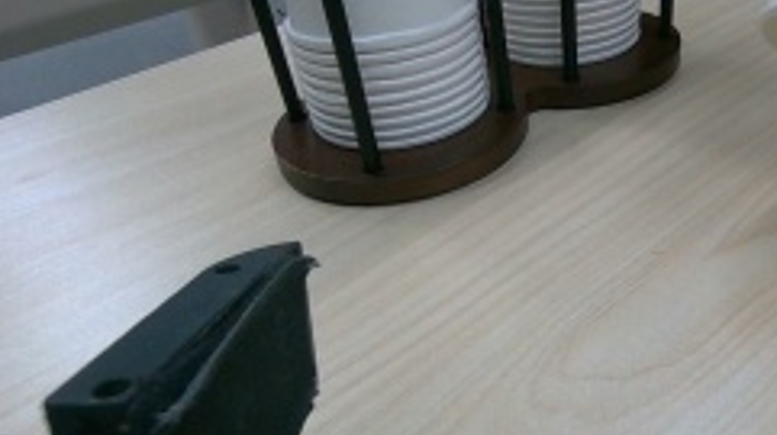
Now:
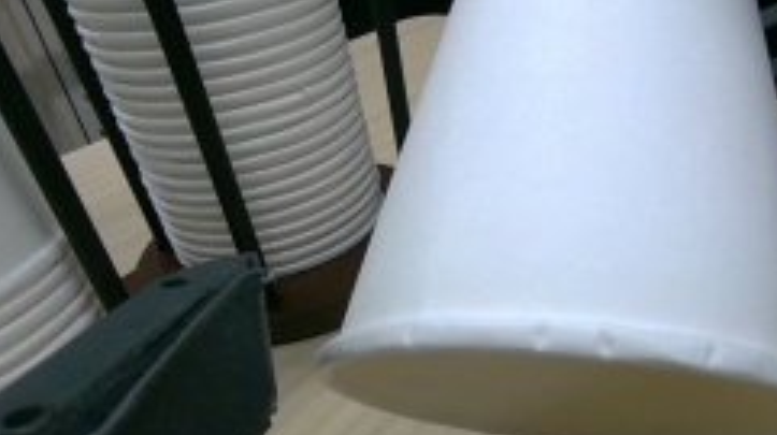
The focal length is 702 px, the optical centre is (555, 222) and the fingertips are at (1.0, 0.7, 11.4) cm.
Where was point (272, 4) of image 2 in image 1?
out of view
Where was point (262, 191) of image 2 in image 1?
out of view
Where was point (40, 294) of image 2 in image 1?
[464, 34]
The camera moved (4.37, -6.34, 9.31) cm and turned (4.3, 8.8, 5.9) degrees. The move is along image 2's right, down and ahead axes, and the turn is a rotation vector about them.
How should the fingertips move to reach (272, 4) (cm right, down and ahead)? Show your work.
Match in image 1: out of view, so can't triangulate
Estimated depth ≈ 19.4 cm
Right of the camera = (x - centre x) * depth / focal length = (272 - 555) * 19.4 / 702 = -7.8 cm
Down from the camera = (y - centre y) * depth / focal length = (4 - 222) * 19.4 / 702 = -6.0 cm
From the fingertips = (right, down, depth) - fingertips = (-7.8, -6.0, 19.4) - (1.0, 0.7, 11.4) = (-8.8, -6.7, 8.0) cm
Would the fingertips close on that exact spot? no
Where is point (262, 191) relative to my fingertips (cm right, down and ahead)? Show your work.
Match in image 1: out of view, so can't triangulate
Estimated depth ≈ 21.2 cm
Right of the camera = (x - centre x) * depth / focal length = (262 - 555) * 21.2 / 702 = -8.8 cm
Down from the camera = (y - centre y) * depth / focal length = (191 - 222) * 21.2 / 702 = -0.9 cm
From the fingertips = (right, down, depth) - fingertips = (-8.8, -0.9, 21.2) - (1.0, 0.7, 11.4) = (-9.8, -1.6, 9.8) cm
Would the fingertips close on that exact spot? no
